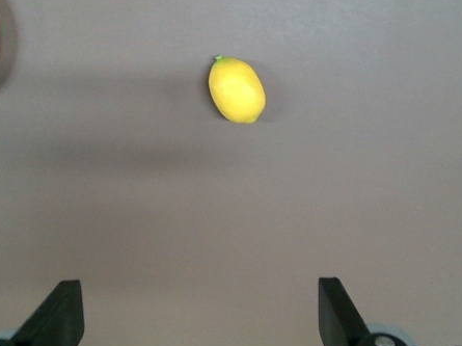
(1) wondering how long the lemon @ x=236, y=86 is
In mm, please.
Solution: around 94mm
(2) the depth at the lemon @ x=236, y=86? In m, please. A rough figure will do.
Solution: around 0.49m
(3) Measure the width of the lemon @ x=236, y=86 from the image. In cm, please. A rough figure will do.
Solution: around 6cm
